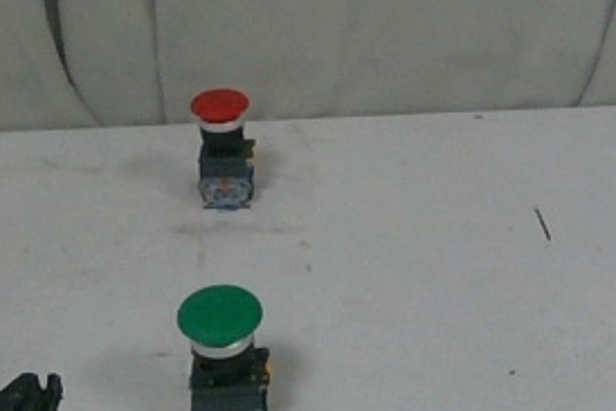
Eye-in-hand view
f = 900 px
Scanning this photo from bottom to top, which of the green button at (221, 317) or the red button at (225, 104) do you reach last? the red button
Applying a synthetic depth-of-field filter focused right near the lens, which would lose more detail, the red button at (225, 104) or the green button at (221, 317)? the red button
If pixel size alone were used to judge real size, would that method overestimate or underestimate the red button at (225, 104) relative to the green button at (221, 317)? underestimate
